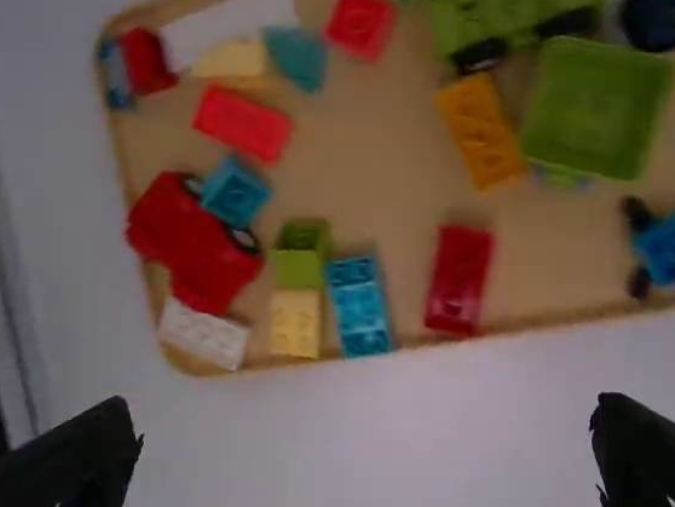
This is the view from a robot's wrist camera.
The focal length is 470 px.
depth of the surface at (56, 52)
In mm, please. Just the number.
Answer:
362
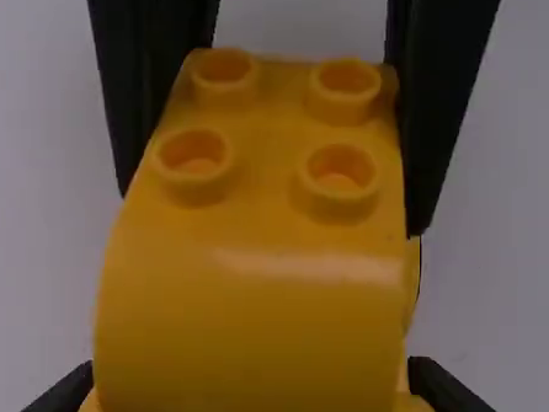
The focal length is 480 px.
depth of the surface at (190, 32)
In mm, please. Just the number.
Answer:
82
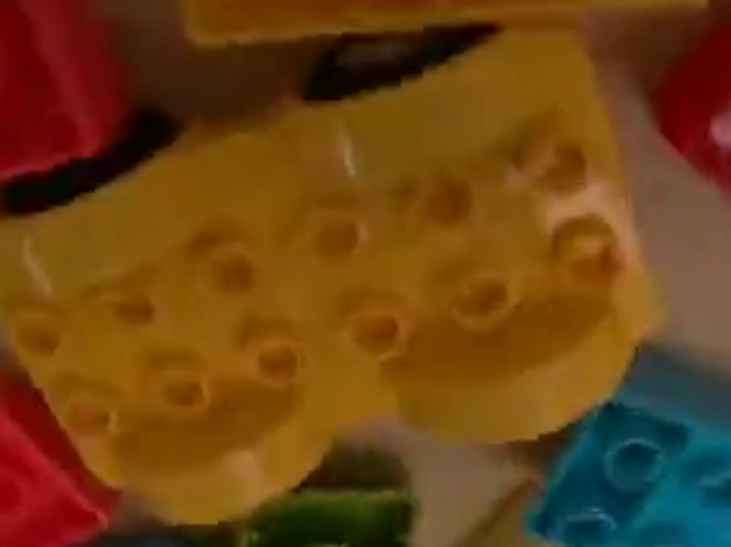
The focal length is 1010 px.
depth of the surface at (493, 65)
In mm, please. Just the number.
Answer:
129
